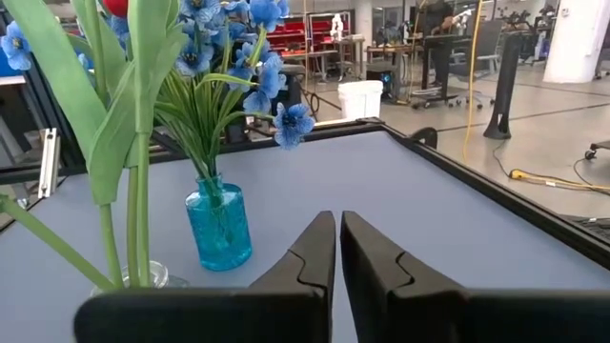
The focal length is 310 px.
Input: How far is it from the point at (553, 133) over to the point at (325, 32), in m?
Output: 3.096
Input: Is the point at (325, 32) nearer the camera than the point at (421, 141), or is it the reverse?
Output: point at (421, 141)
Input: Quick one: depth of the point at (140, 28), in m?
Output: 0.159
Input: Let me know the depth of the point at (369, 322). In m, please.
Output: 0.071
Input: Which one is farther, camera-wise: the point at (312, 205) or the point at (500, 169)?
Output: point at (500, 169)
Input: What's the depth to the point at (553, 133), in m?
Output: 3.176
